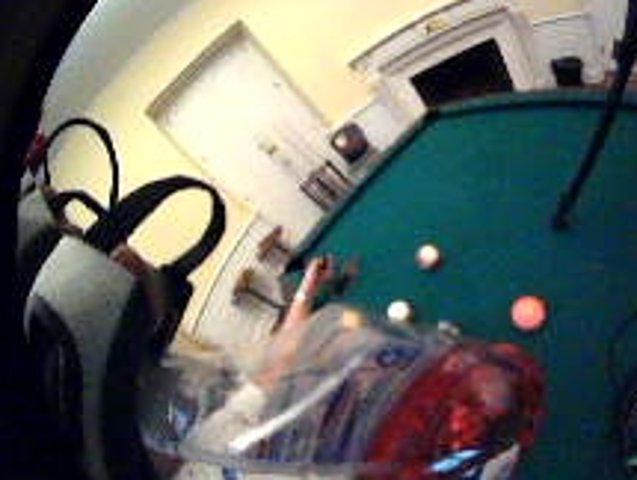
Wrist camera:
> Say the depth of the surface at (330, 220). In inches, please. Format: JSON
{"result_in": 45.5}
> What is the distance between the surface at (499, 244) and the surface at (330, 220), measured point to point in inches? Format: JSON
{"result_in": 33.2}
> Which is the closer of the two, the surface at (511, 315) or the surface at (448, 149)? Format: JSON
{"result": "surface at (511, 315)"}
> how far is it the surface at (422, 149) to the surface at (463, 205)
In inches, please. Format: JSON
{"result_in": 22.3}
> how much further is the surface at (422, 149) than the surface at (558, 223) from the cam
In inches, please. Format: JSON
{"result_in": 27.4}
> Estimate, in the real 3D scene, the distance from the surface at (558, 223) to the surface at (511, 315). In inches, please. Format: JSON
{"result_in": 8.9}
